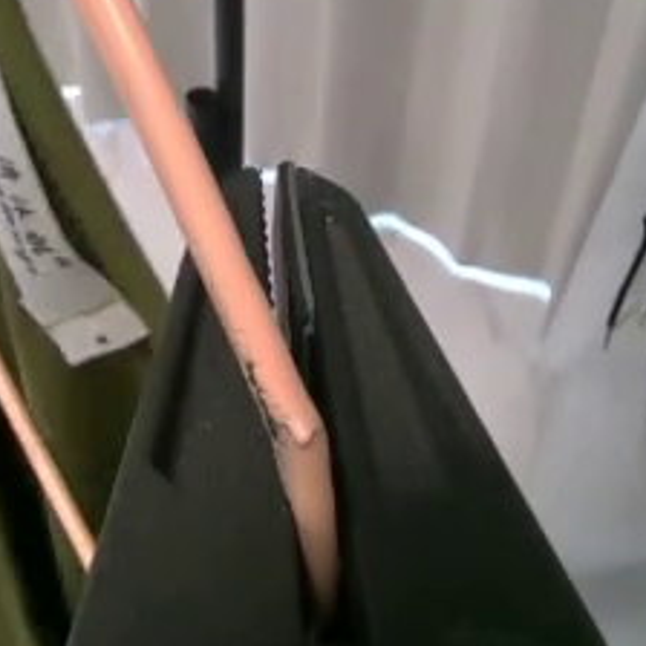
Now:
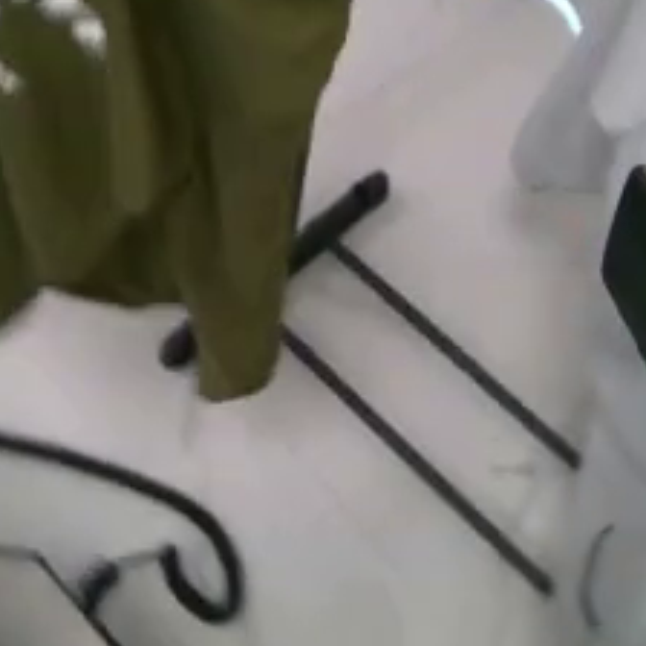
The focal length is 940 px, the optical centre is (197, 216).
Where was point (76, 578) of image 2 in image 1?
out of view
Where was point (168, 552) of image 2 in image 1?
out of view
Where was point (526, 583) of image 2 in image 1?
out of view
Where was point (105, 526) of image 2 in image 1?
out of view
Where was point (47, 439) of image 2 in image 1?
out of view
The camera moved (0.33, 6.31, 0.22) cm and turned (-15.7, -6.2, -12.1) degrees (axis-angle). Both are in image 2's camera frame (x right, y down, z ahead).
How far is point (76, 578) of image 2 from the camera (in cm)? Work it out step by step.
Same point in image 1: out of view, so can't triangulate
Depth by eye ≈ 105.8 cm
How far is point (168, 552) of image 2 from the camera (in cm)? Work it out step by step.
Same point in image 1: out of view, so can't triangulate
Depth by eye ≈ 107.8 cm
